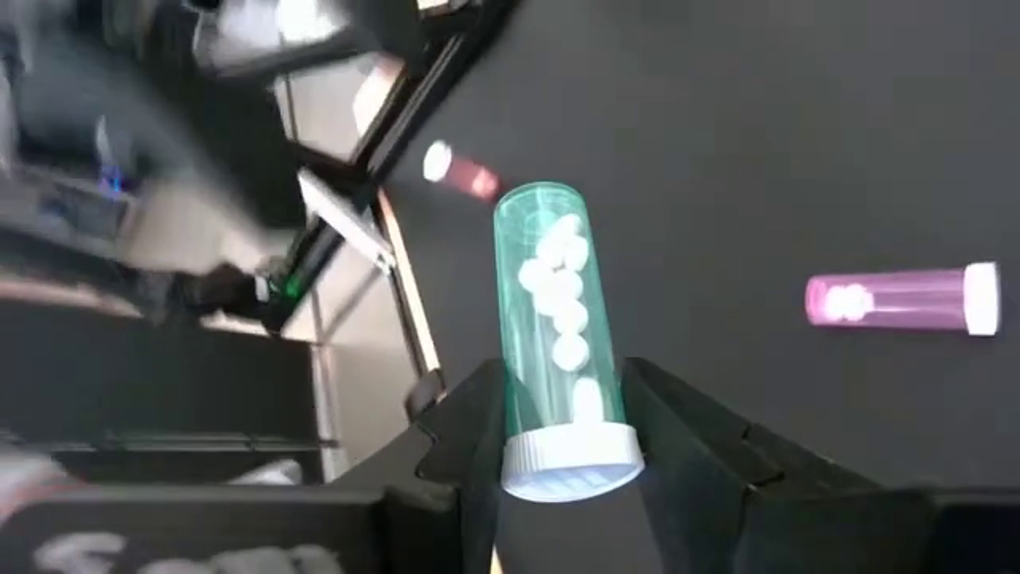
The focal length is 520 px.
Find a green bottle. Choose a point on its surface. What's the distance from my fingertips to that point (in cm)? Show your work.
Where the fingertips would meet: pixel (562, 377), depth ~ 10.9 cm
Green bottle: pixel (571, 453), depth ~ 8.8 cm
Forward = object depth - fingertip depth = 8.8 - 10.9 = -2.1 cm
Right of the fingertips ~ 0.0 cm
Down from the fingertips ~ 0.9 cm
Total distance = sqrt(forward**2 + right**2 + down**2) = sqrt((-2.1)**2 + 0.0**2 + 0.9**2) = 2.3 cm
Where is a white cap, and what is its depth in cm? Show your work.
Pixel: (982, 271)
Edges: (979, 264), (984, 335)
Span in pixels = sqrt((984 - 979)**2 + (335 - 264)**2) = 71 px
Actual span ~ 2.7 cm
Depth = focal length * actual span / span in pixels = 520 * 2.7 / 71 = 19.8 cm
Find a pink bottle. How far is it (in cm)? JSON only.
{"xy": [944, 300], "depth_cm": 19.9}
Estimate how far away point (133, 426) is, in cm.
179.6
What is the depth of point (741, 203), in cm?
28.3
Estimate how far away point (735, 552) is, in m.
0.061
